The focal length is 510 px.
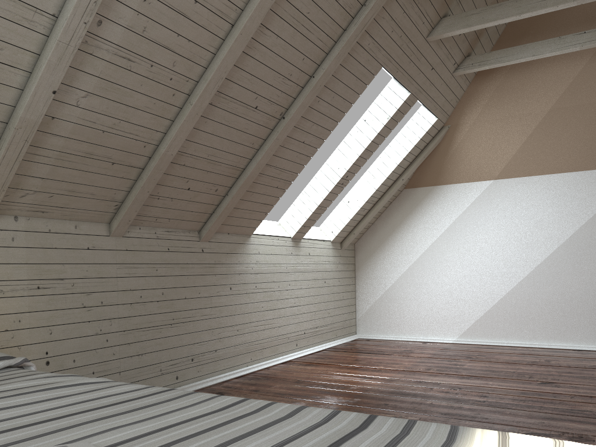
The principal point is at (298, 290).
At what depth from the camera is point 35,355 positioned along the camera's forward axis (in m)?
1.97

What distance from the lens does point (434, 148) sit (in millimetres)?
4019

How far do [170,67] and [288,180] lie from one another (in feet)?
4.03

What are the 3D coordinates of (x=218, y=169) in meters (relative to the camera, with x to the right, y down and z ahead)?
(-0.39, -0.59, 2.48)

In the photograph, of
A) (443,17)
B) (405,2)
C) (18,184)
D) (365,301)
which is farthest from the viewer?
(365,301)

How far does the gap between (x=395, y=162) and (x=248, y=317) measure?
1.70 metres

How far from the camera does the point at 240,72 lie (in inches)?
82.3

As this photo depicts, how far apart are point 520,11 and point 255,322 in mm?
2225

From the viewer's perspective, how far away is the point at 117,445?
50cm

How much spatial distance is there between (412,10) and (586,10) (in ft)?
4.39

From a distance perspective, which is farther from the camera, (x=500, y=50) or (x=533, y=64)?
(x=533, y=64)

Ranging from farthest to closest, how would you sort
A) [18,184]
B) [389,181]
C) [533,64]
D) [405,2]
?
[389,181]
[533,64]
[405,2]
[18,184]

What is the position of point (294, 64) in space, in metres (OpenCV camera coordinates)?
(-0.02, -1.00, 2.26)

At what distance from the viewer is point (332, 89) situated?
2594 mm

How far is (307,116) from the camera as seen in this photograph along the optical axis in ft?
8.62

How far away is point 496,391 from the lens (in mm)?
2538

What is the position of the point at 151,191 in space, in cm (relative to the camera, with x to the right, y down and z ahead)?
(-64, -43, 223)

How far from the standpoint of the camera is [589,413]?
7.03ft

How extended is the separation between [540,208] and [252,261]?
2238 millimetres

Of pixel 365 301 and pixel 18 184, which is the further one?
pixel 365 301

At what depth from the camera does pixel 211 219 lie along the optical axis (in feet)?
9.00

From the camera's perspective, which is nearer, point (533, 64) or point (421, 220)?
point (533, 64)

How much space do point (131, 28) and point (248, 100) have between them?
70 centimetres
